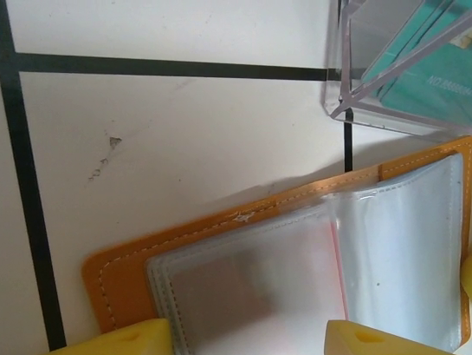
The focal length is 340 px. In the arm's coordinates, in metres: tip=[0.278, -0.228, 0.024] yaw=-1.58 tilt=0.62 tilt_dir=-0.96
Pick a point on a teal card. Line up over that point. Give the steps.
Teal card: at (436, 78)
Going straight down, the gripper lands at: (232, 322)
Error right in the picture ≈ 0.060 m
Error up in the picture ≈ 0.073 m
Picture right, in the arm's axes = (cos(yaw), sin(yaw)) = (cos(-1.58), sin(-1.58)) = (-0.009, -1.000)
Picture up, in the arm's axes = (-sin(yaw), cos(yaw)) = (1.000, -0.009)
Move = error right · picture right + error up · picture up = 0.060 · (-0.009, -1.000) + 0.073 · (1.000, -0.009) = (0.072, -0.061) m
Target = tip + move = (0.278, -0.228) + (0.072, -0.061) = (0.350, -0.289) m
Distance to move = √(0.072² + (-0.061)²) = 0.094 m
Lined up before the move (within 0.02 m)? 0.094 ≥ 0.02, so no
